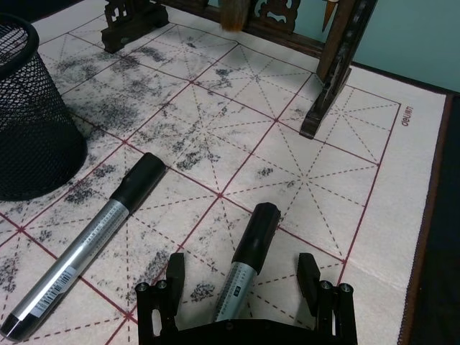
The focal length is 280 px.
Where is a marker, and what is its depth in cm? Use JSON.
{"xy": [147, 172], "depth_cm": 21.0}
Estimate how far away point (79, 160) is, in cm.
22.9
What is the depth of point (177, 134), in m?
0.255
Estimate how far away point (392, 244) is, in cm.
19.7
